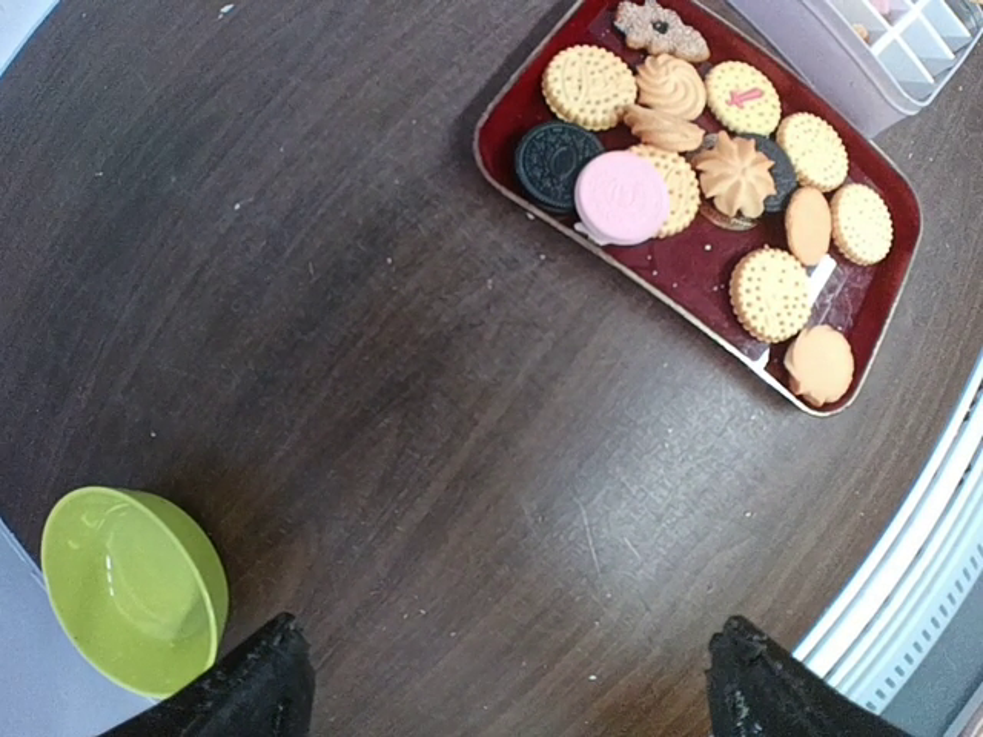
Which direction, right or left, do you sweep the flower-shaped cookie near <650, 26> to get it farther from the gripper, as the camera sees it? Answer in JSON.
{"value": "right"}
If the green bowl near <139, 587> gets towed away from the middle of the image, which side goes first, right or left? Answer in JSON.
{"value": "left"}
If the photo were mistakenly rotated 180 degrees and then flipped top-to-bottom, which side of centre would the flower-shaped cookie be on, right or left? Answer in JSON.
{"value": "left"}
